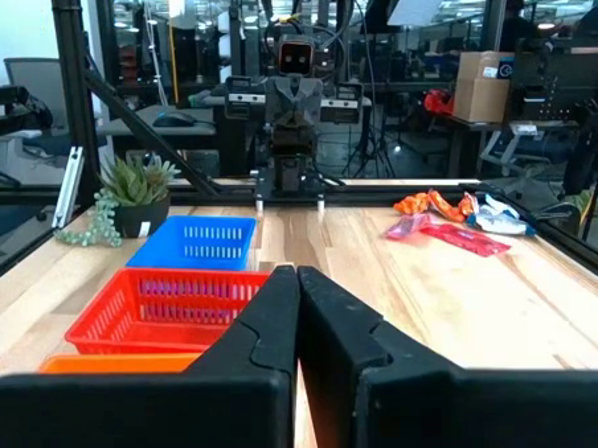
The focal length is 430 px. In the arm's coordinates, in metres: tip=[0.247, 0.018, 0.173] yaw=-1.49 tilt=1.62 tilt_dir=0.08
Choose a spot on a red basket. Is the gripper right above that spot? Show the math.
Red basket: at (159, 311)
Where the gripper would land: below the image
Offset right in the image ≈ -0.108 m
Offset up in the image ≈ 0.273 m
Image right, in the arm's axes = (cos(yaw), sin(yaw)) = (cos(-1.49), sin(-1.49)) = (0.081, -0.997)
Image up, in the arm's axes = (-sin(yaw), cos(yaw)) = (0.997, 0.081)
Move = offset right × image right + offset up × image up = -0.108 × (0.081, -0.997) + 0.273 × (0.997, 0.081) = (0.263, 0.130) m
New position = tip + move = (0.247, 0.018) + (0.263, 0.130) = (0.510, 0.148) m
Length of the move = √(0.263² + 0.130²) = 0.293 m
Lined up (within 0.02 m)? 0.293 ≥ 0.02, so no
